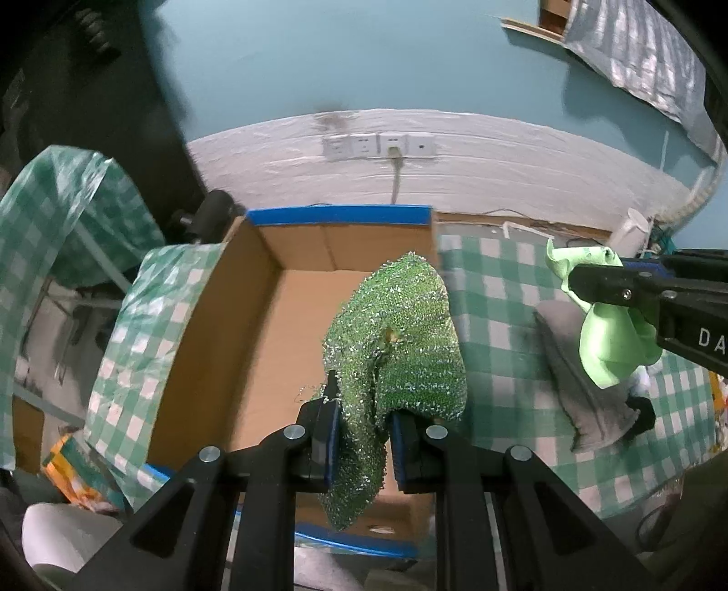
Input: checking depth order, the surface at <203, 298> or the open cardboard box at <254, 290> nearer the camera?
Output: the surface at <203, 298>
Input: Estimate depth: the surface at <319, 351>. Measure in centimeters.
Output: 33 centimeters
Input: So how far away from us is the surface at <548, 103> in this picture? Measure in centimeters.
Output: 51 centimeters
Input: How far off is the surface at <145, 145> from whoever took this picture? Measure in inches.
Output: 21 inches
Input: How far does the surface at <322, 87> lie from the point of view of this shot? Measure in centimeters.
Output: 60 centimeters
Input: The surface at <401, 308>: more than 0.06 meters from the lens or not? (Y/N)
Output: Y
